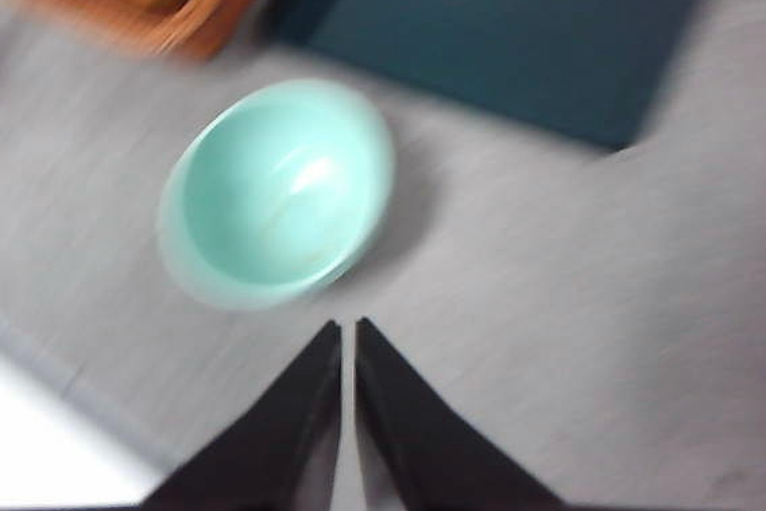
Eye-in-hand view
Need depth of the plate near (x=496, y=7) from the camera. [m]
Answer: around 0.397 m
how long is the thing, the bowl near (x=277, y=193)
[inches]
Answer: around 6.6 in
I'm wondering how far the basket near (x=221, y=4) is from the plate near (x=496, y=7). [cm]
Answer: around 18.3 cm
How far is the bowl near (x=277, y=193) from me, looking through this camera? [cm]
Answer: around 37.9 cm
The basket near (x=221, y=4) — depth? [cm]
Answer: around 41.2 cm
